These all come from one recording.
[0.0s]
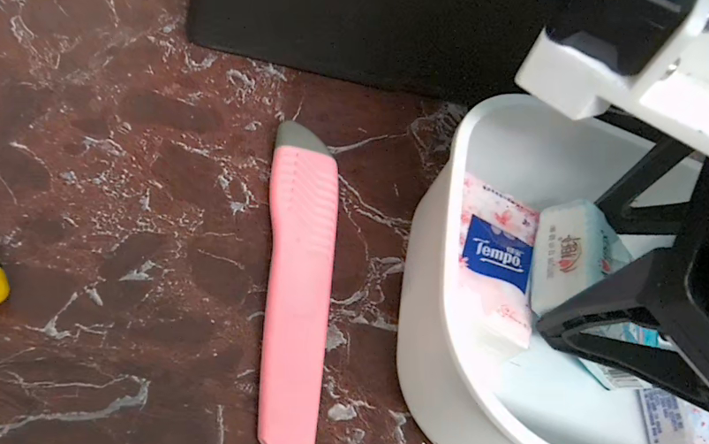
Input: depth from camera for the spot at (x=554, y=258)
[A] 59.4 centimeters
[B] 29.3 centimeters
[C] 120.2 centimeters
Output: B
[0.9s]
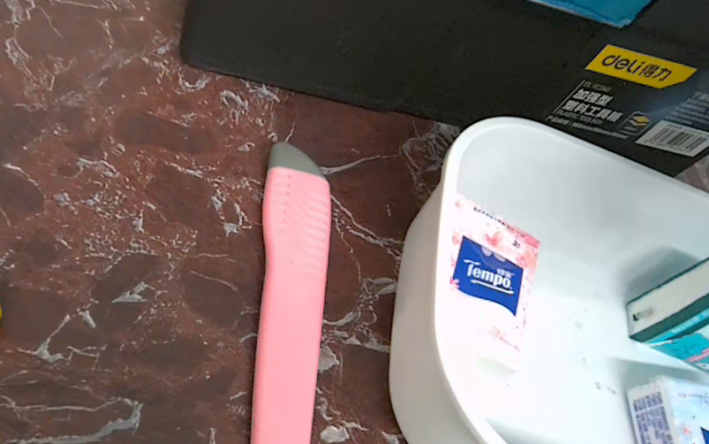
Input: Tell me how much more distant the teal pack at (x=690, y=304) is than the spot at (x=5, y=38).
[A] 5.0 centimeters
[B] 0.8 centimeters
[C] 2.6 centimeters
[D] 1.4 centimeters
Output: A
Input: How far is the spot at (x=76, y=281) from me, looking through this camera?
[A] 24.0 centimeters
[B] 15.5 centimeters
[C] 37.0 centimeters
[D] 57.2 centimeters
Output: A
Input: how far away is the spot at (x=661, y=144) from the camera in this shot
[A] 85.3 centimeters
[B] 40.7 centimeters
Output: B
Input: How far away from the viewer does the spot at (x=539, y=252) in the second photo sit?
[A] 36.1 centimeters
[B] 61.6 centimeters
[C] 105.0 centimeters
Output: A
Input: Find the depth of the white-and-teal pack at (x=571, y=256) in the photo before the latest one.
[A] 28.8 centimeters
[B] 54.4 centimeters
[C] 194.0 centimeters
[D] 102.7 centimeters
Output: A
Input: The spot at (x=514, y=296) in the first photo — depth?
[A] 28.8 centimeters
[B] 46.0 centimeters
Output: A
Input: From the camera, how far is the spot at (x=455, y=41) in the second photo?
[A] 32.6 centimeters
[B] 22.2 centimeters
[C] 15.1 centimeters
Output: A
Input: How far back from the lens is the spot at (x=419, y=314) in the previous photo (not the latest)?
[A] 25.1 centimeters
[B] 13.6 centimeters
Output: A
